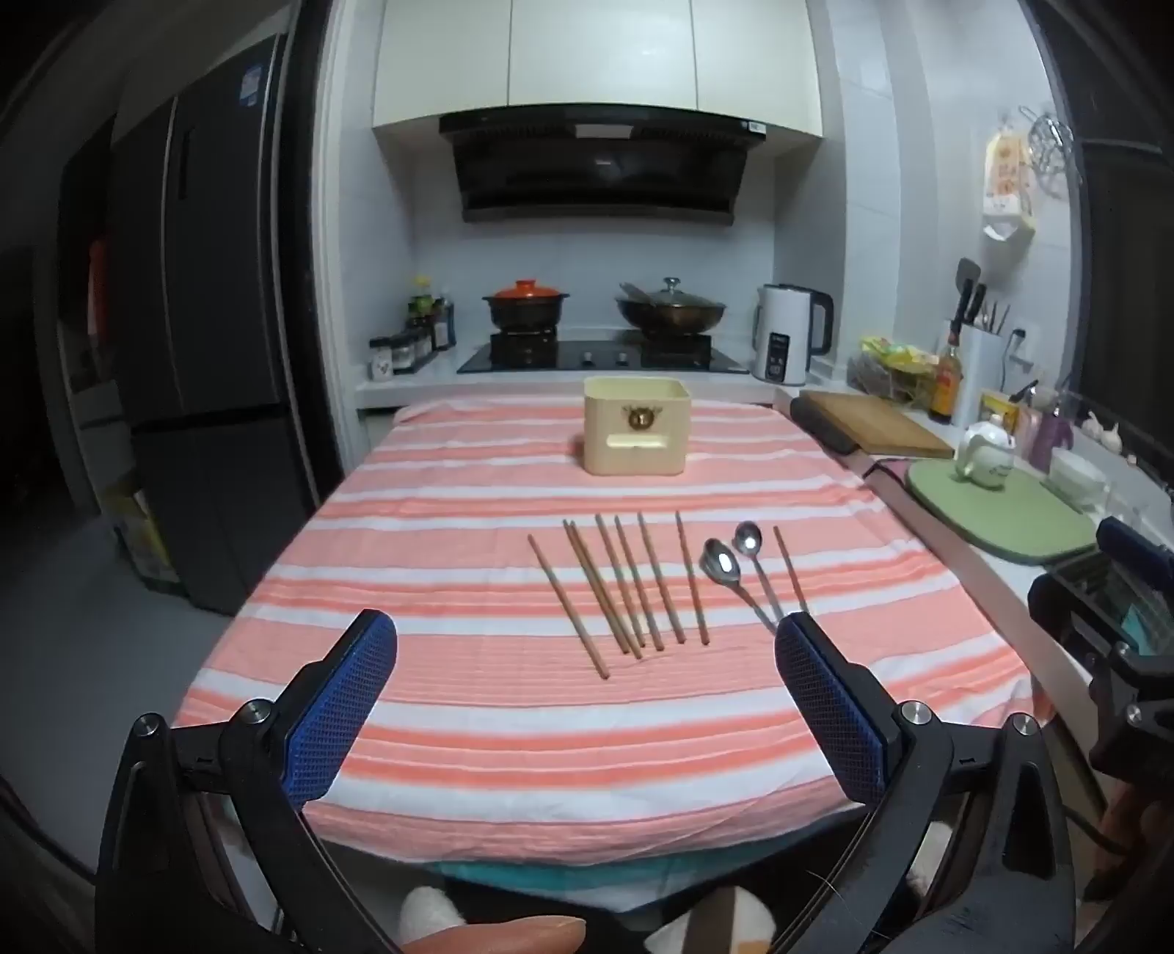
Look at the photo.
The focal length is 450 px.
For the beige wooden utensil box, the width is 6.2 in.
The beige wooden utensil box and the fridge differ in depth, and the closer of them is the beige wooden utensil box.
